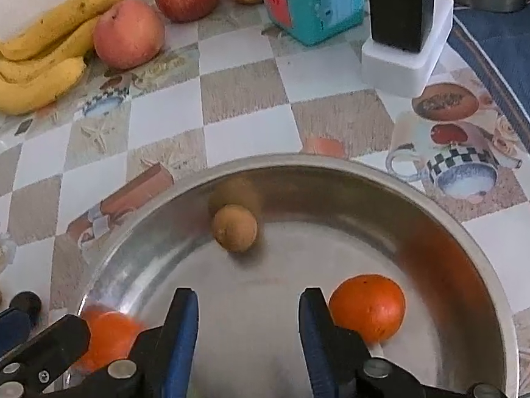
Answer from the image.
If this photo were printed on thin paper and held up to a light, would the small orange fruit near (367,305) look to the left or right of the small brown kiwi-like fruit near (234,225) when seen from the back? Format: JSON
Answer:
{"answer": "left"}
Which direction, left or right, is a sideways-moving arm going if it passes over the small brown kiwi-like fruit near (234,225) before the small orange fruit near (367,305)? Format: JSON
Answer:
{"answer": "right"}
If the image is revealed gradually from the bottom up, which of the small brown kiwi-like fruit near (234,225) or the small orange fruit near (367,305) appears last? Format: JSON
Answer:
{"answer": "the small brown kiwi-like fruit"}
